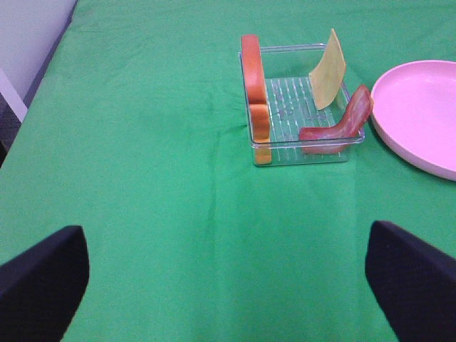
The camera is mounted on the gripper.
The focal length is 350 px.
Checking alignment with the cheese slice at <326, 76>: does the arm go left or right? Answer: right
